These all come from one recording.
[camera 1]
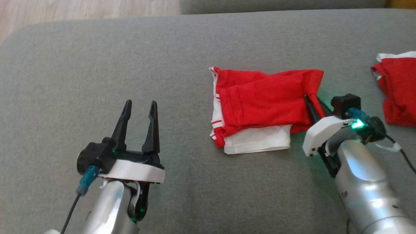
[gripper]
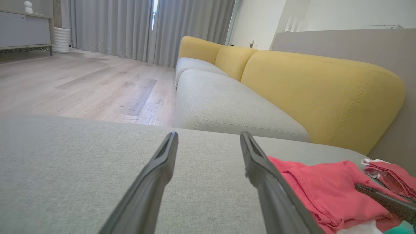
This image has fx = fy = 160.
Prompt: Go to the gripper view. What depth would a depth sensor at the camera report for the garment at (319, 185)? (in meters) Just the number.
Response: 0.225

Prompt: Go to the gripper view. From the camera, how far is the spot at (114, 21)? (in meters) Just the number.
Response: 2.900

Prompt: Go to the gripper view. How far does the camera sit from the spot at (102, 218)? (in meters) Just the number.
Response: 0.156

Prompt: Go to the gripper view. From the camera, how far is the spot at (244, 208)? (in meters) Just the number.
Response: 0.203

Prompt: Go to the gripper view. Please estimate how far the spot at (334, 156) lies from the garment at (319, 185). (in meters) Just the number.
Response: 0.285

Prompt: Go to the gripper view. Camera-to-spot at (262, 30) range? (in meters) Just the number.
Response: 1.947

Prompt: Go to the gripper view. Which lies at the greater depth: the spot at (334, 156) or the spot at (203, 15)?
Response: spot at (203, 15)

